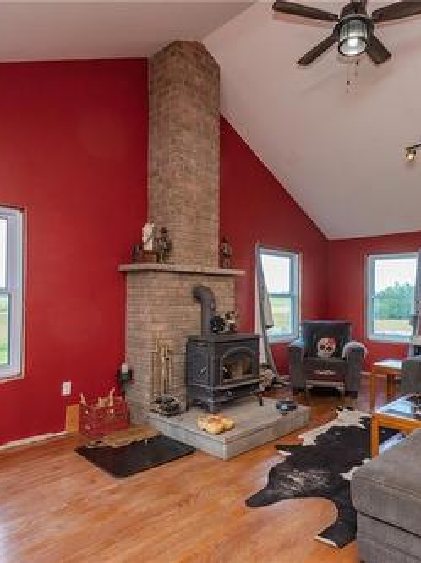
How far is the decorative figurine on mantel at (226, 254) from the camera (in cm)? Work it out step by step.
Endpoints: (225, 236), (225, 268)
Actual size ≈ 38.8 cm
Size in pixels = 268 − 236 = 32 px
Focal length ≈ 390 px
Distance from the camera = focal length × actual size ÷ size in pixels = 390 × 38.8 ÷ 32 = 472.9 cm
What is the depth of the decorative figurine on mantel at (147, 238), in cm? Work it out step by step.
Endpoints: (148, 221), (148, 251)
Actual size ≈ 29.5 cm
Size in pixels = 251 − 221 = 30 px
Distance from the camera = focal length × actual size ÷ size in pixels = 390 × 29.5 ÷ 30 = 383.5 cm
